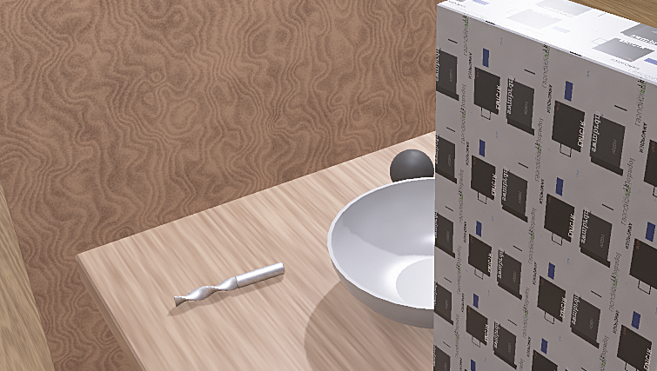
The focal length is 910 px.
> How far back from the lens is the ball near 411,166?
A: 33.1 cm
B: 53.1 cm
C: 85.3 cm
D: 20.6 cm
C
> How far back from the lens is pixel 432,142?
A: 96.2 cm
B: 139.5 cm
A
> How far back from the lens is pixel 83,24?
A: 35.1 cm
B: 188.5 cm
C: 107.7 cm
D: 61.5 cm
C
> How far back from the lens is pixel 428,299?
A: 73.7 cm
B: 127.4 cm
A
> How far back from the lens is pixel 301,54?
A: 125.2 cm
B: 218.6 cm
A
